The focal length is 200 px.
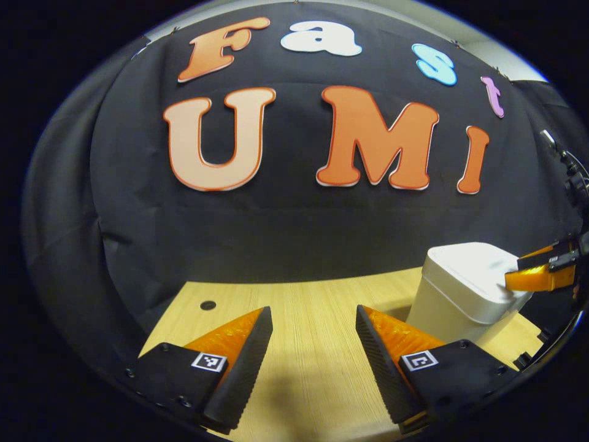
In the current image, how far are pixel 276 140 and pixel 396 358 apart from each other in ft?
1.584

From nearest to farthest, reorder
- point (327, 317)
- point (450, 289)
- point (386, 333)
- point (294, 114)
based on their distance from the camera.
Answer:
point (386, 333) < point (450, 289) < point (294, 114) < point (327, 317)

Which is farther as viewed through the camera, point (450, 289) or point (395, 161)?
point (395, 161)

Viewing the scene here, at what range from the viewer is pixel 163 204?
1.559 ft

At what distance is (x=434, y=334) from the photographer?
0.751ft

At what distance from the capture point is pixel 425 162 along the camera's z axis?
466mm

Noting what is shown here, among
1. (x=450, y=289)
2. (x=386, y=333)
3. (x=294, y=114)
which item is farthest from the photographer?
(x=294, y=114)

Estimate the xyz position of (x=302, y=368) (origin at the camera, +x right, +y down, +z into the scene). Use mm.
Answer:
(9, 395, 343)

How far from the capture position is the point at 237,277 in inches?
23.77

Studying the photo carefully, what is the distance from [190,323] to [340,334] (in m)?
0.448

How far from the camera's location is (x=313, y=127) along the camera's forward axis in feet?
1.399

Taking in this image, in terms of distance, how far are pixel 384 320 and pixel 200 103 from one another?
586 millimetres

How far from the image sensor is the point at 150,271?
516mm

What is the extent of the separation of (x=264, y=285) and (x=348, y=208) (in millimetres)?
406

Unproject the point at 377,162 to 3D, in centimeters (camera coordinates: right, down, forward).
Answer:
(21.5, -17.8, 46.6)

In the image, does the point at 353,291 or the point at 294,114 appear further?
the point at 353,291

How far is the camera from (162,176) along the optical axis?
44.6 centimetres

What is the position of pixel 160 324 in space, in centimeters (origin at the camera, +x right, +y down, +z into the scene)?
(-44.0, 36.4, 43.3)

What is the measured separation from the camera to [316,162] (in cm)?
46.2

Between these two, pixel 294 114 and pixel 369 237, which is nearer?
pixel 294 114

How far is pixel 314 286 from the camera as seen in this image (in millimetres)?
631

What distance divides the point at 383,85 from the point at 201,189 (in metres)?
0.589

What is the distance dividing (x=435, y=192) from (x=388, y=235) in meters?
0.230
